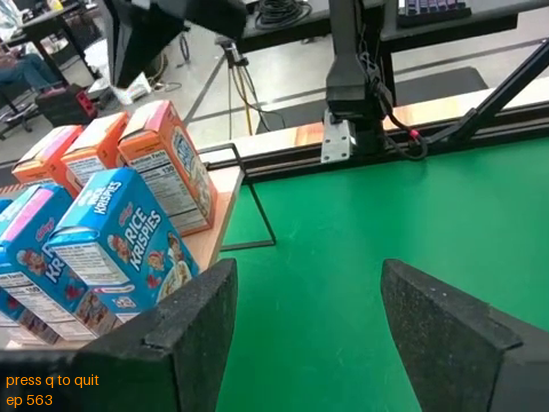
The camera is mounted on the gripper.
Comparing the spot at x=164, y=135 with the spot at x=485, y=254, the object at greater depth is the spot at x=485, y=254.
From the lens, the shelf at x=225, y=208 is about 41.5 cm away.
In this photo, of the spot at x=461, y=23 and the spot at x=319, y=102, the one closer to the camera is the spot at x=461, y=23.
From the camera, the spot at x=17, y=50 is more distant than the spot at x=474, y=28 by 288.1 cm.
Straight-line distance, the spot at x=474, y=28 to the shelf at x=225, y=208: 79.6 cm.
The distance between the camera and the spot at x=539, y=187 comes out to 49.1 cm.
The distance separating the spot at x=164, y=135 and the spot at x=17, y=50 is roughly 447.8 cm.
